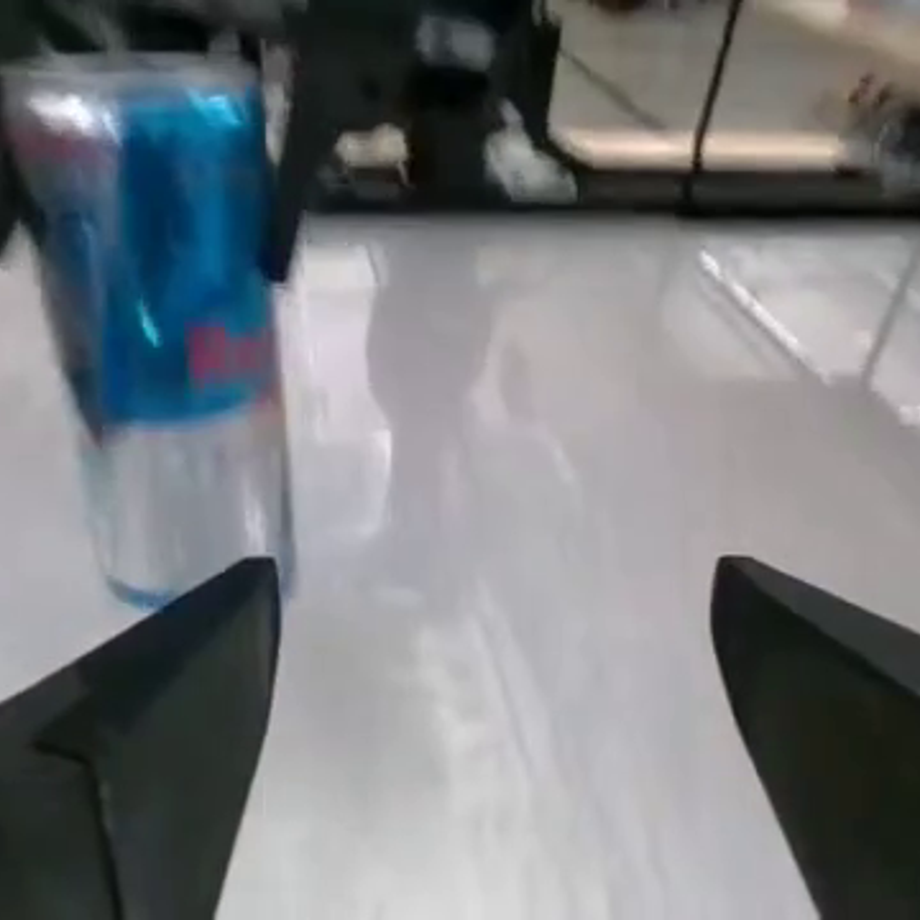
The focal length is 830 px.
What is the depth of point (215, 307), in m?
0.187
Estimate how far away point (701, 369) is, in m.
0.413
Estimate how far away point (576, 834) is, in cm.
22.0
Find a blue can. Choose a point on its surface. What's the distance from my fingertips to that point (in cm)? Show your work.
Where the fingertips would meet: at (509, 598), depth: about 10.9 cm
Blue can: at (164, 346), depth: about 18.7 cm
Forward = object depth - fingertip depth = 18.7 - 10.9 = 7.8 cm
Right of the fingertips: about -7.0 cm
Down from the fingertips: about -4.3 cm
Distance = sqrt(forward^2 + right^2 + down^2) = sqrt(7.8^2 + (-7.0)^2 + (-4.3)^2) = 11.3 cm
